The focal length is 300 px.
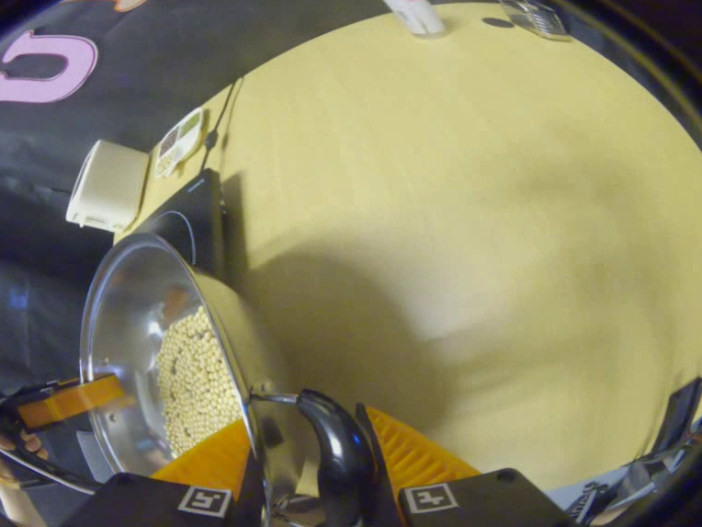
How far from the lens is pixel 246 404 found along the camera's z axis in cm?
8.9

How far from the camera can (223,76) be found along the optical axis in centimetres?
36.5

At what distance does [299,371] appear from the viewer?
6.86 inches

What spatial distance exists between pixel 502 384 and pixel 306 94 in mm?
286

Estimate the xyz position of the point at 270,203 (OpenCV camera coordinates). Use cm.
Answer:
(-6.0, -5.3, 21.7)

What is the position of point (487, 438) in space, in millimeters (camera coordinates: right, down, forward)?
(74, 96, 113)

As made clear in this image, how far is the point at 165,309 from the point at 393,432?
217mm

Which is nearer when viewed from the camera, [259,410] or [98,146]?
[259,410]

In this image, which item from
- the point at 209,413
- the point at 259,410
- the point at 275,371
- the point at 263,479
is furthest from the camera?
the point at 209,413

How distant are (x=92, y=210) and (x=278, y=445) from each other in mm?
456

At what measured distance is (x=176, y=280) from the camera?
0.199 metres

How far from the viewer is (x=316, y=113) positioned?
0.214m

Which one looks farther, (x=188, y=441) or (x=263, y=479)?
(x=188, y=441)

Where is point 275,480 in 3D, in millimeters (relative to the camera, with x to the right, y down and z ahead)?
(-27, 97, 83)

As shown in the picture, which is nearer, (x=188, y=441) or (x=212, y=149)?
(x=188, y=441)

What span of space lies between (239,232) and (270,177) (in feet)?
0.187

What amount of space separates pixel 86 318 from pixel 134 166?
0.341 metres

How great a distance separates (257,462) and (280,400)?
0.029 metres

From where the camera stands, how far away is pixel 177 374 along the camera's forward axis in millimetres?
203

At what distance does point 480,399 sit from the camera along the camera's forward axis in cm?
12.2

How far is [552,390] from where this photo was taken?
10.4cm

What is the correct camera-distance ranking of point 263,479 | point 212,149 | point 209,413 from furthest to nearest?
point 212,149 > point 209,413 > point 263,479

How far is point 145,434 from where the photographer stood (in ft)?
0.639
